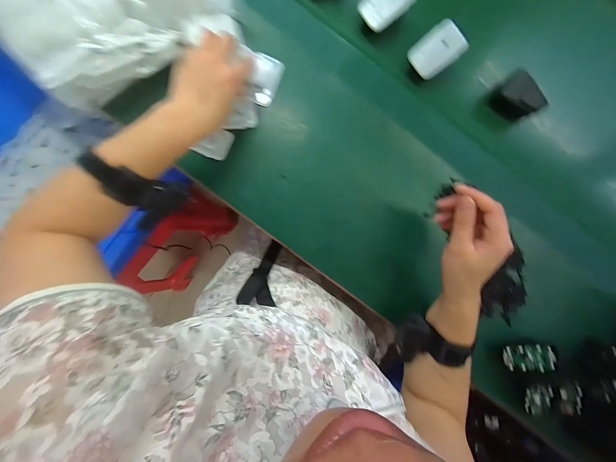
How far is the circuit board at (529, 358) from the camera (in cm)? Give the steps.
Edge pixels: (501, 357), (557, 358)
Real size ≈ 8.2 cm
Size in pixels = √((557 - 501)² + (358 - 357)²) = 56 px
Focal length ≈ 260 px
Distance from the camera = focal length · real size / size in pixels = 260 · 8.2 / 56 = 38.1 cm
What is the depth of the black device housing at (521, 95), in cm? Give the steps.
Edge pixels: (492, 110), (535, 81)
Real size ≈ 7.8 cm
Size in pixels = √((535 - 492)² + (110 - 81)²) = 52 px
Distance from the camera = focal length · real size / size in pixels = 260 · 7.8 / 52 = 39.0 cm
